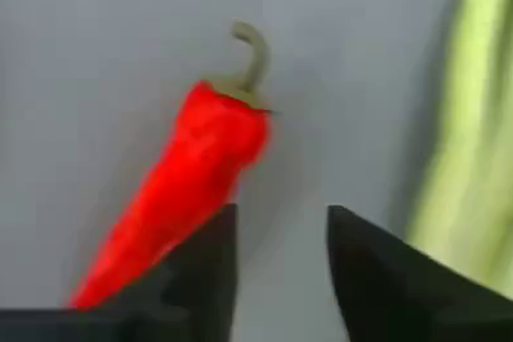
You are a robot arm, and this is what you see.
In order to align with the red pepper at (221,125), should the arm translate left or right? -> I'd say left.
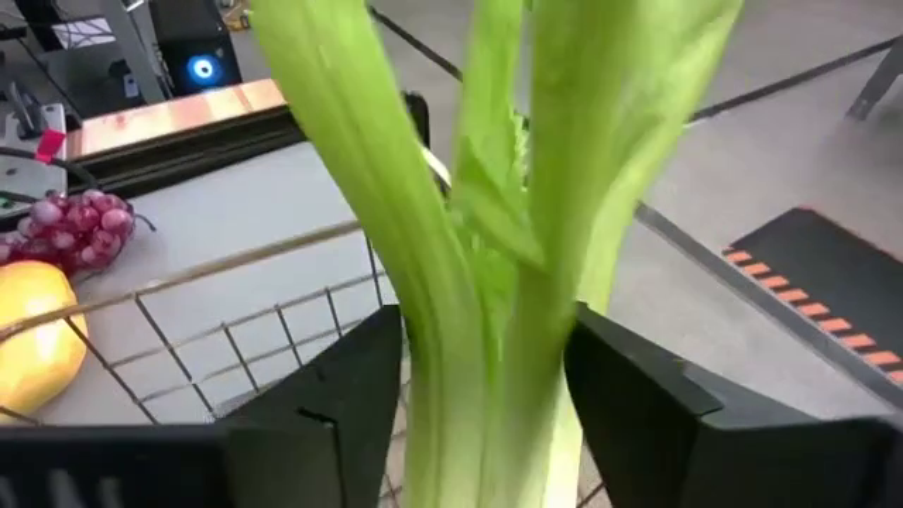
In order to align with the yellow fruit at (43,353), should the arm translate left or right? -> I'd say left.
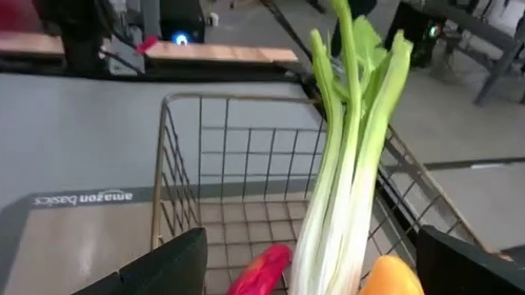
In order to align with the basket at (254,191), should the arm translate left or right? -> I'd say left.
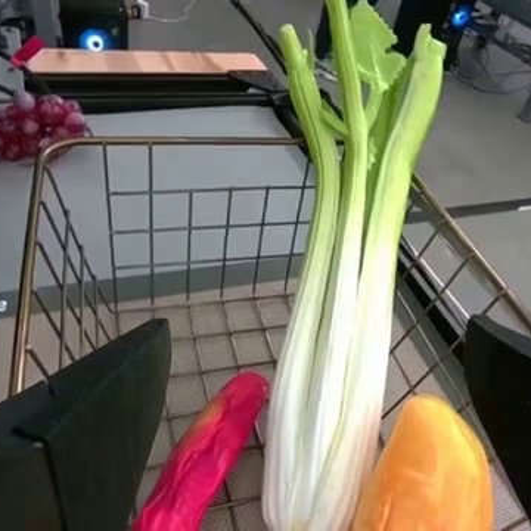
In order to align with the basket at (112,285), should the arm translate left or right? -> I'd say left.
